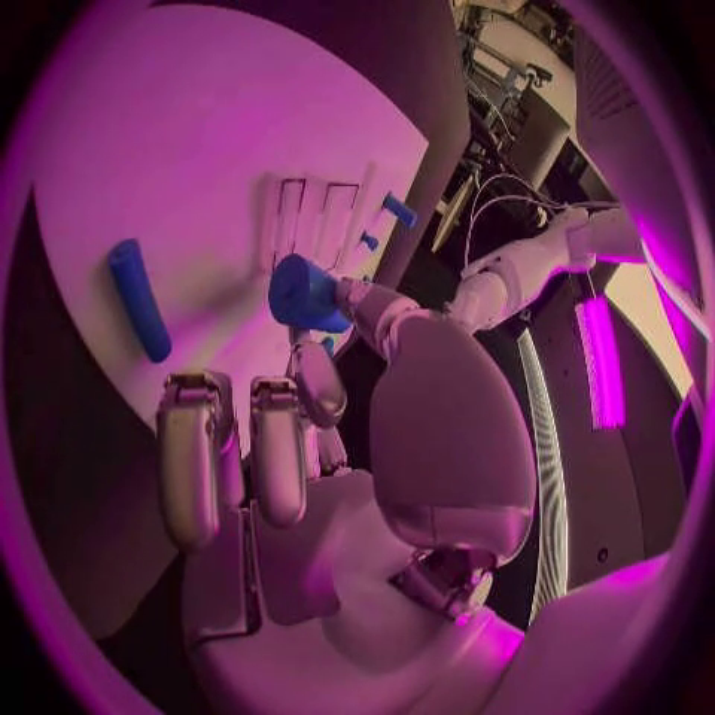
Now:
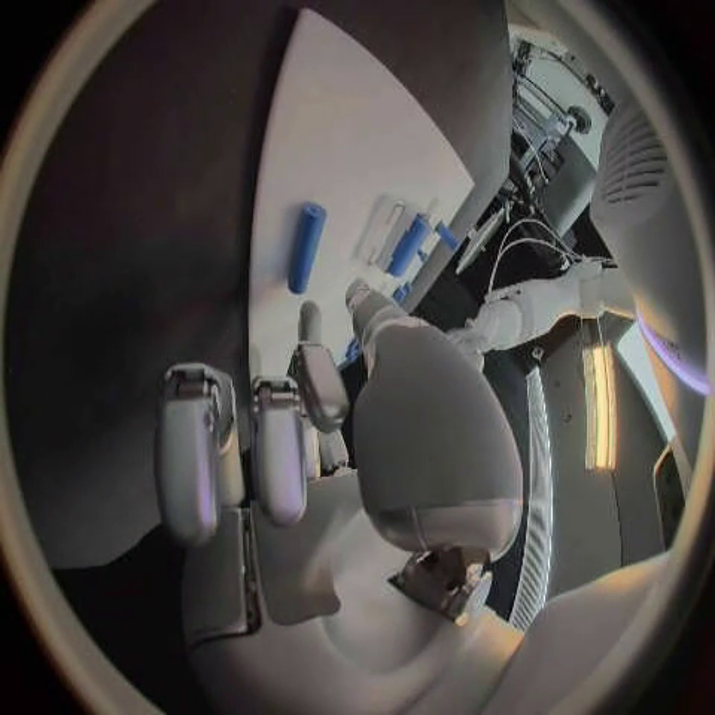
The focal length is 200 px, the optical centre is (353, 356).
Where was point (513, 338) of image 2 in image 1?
[499, 313]
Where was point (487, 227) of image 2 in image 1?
[458, 198]
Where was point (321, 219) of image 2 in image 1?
[133, 263]
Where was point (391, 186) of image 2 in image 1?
[278, 161]
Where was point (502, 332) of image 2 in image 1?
[486, 309]
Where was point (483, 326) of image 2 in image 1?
[462, 308]
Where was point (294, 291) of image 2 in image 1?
[156, 359]
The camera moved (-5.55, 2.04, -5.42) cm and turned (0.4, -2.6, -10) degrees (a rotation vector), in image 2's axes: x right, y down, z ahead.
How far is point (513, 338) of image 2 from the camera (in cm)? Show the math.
Same point in image 1: (499, 313)
Lens distortion: too large to triangulate
Depth by eye ≈ 35.1 cm
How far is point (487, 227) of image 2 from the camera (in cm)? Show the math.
Same point in image 1: (458, 198)
Lens distortion: too large to triangulate
Depth by eye ≈ 128.8 cm
